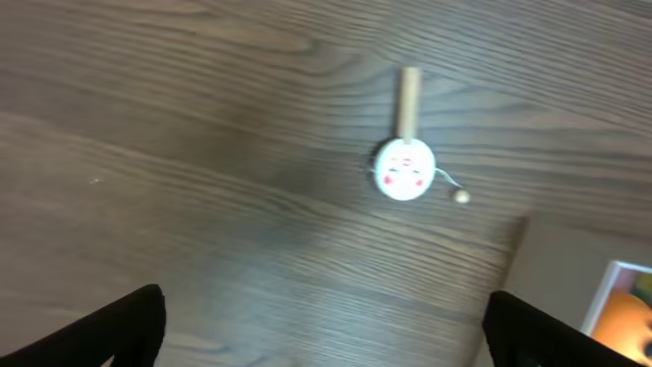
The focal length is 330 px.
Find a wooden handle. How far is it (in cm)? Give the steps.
Position in the image: (411, 72)
Edges: (405, 142), (411, 66)
Apparent size = sqrt((411 - 405)^2 + (142 - 66)^2) = 76 px
True size: about 5.9 cm
Depth = focal length * true size / apparent size = 330 * 5.9 / 76 = 25.6 cm
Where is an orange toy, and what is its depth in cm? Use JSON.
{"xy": [623, 331], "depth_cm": 24.0}
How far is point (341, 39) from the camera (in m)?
0.263
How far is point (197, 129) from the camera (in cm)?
27.8
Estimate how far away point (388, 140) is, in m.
0.278
